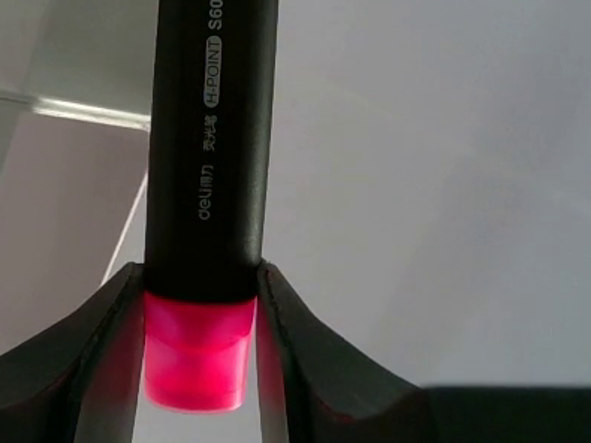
> Camera distance of point [225, 350]? I need it in inches. Digits only.
3.5
> Compute the depth of point [121, 96] in camera coordinates. I need it in inches. Digits only.
6.3
> Find the depth of point [232, 202]. I need it in inches. Digits only.
5.0
> farther from camera: point [449, 12] or point [33, 9]?
point [449, 12]
> Which is at less depth: point [111, 77] or point [382, 92]?
point [111, 77]
> How far does point [449, 12] sit from point [121, 96]? I need it in inches. Digits only.
16.1
